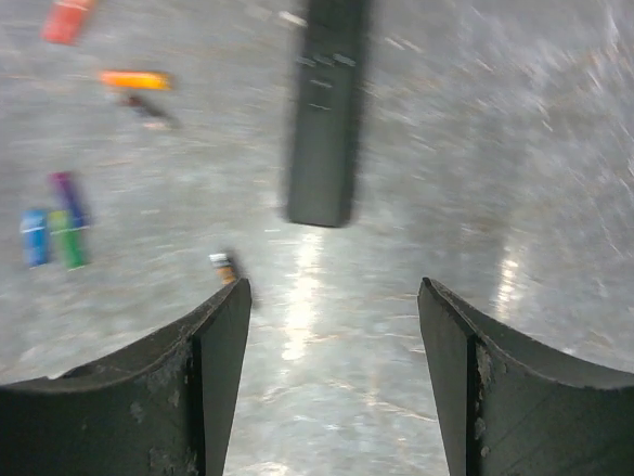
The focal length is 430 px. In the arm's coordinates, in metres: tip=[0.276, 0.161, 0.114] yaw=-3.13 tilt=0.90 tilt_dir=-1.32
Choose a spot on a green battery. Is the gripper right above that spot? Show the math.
Green battery: at (65, 235)
Where the gripper would land: (385, 264)
Offset right in the picture ≈ -0.231 m
Offset up in the picture ≈ 0.019 m
Picture right, in the arm's axes = (cos(yaw), sin(yaw)) = (cos(-3.13), sin(-3.13)) = (-1.000, -0.012)
Picture up, in the arm's axes = (-sin(yaw), cos(yaw)) = (0.012, -1.000)
Move = offset right × picture right + offset up × picture up = -0.231 × (-1.000, -0.012) + 0.019 × (0.012, -1.000) = (0.231, -0.016) m
New position = tip + move = (0.276, 0.161) + (0.231, -0.016) = (0.507, 0.145) m
Length of the move = √(0.231² + (-0.016)²) = 0.232 m
Lined up (within 0.02 m)? 0.232 ≥ 0.02, so no
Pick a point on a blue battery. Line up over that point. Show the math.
Blue battery: at (34, 220)
Where the gripper would land: (385, 264)
Offset right in the picture ≈ -0.266 m
Offset up in the picture ≈ 0.031 m
Picture right, in the arm's axes = (cos(yaw), sin(yaw)) = (cos(-3.13), sin(-3.13)) = (-1.000, -0.012)
Picture up, in the arm's axes = (-sin(yaw), cos(yaw)) = (0.012, -1.000)
Move = offset right × picture right + offset up × picture up = -0.266 × (-1.000, -0.012) + 0.031 × (0.012, -1.000) = (0.266, -0.028) m
New position = tip + move = (0.276, 0.161) + (0.266, -0.028) = (0.542, 0.133) m
Length of the move = √(0.266² + (-0.028)²) = 0.267 m
Already lined up (within 0.02 m)? 0.267 ≥ 0.02, so no
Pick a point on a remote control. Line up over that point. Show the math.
Remote control: at (331, 62)
Where the gripper would land: (385, 264)
Offset right in the picture ≈ -0.030 m
Offset up in the picture ≈ 0.119 m
Picture right, in the arm's axes = (cos(yaw), sin(yaw)) = (cos(-3.13), sin(-3.13)) = (-1.000, -0.012)
Picture up, in the arm's axes = (-sin(yaw), cos(yaw)) = (0.012, -1.000)
Move = offset right × picture right + offset up × picture up = -0.030 × (-1.000, -0.012) + 0.119 × (0.012, -1.000) = (0.031, -0.119) m
New position = tip + move = (0.276, 0.161) + (0.031, -0.119) = (0.307, 0.042) m
Length of the move = √(0.031² + (-0.119)²) = 0.123 m
Already lined up (within 0.02 m)? 0.123 ≥ 0.02, so no
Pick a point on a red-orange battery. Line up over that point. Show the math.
Red-orange battery: at (75, 0)
Where the gripper would land: (385, 264)
Offset right in the picture ≈ -0.220 m
Offset up in the picture ≈ 0.187 m
Picture right, in the arm's axes = (cos(yaw), sin(yaw)) = (cos(-3.13), sin(-3.13)) = (-1.000, -0.012)
Picture up, in the arm's axes = (-sin(yaw), cos(yaw)) = (0.012, -1.000)
Move = offset right × picture right + offset up × picture up = -0.220 × (-1.000, -0.012) + 0.187 × (0.012, -1.000) = (0.222, -0.184) m
New position = tip + move = (0.276, 0.161) + (0.222, -0.184) = (0.498, -0.023) m
Length of the move = √(0.222² + (-0.184)²) = 0.288 m
Already lined up (within 0.02 m)? 0.288 ≥ 0.02, so no
